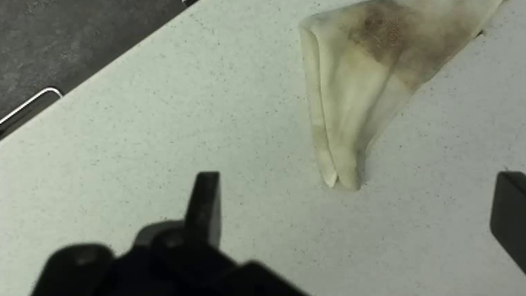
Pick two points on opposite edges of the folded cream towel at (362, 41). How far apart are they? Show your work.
Physical size ≈ 13.0 cm
Edge pixels: (325, 11), (420, 87)
Size in the image = √((420 - 325)² + (87 - 11)²) = 122 px
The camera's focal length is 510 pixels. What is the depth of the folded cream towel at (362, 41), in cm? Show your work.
Distance from the camera = focal length · physical size / size in the image = 510 · 13.0 / 122 = 54.3 cm
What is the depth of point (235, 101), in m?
0.53
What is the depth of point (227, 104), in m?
0.53
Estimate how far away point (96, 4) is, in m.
1.37
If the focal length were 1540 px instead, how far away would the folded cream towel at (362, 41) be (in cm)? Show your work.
Distance from the camera = focal length · physical size / size in the image = 1540 · 13.0 / 122 = 164.1 cm
